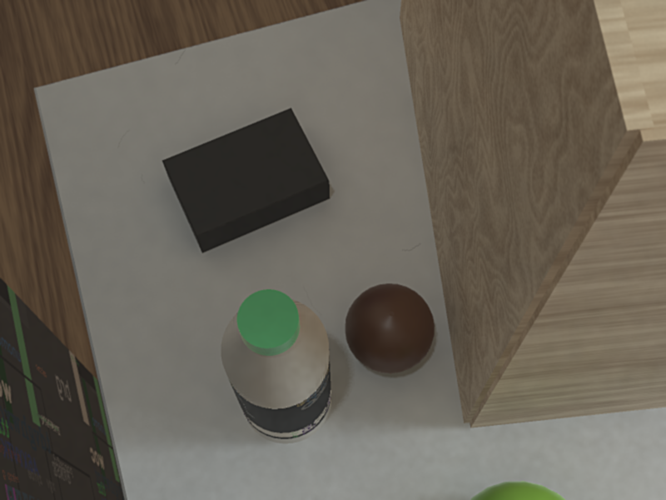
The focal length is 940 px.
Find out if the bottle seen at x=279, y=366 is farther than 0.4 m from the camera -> Yes
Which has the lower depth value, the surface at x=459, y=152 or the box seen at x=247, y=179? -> The surface at x=459, y=152
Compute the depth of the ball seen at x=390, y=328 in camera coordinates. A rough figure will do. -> 0.57 m
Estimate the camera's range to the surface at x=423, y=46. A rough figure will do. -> 0.61 m
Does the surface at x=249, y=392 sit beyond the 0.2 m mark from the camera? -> Yes
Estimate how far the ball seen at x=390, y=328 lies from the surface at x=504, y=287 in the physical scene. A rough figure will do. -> 0.14 m
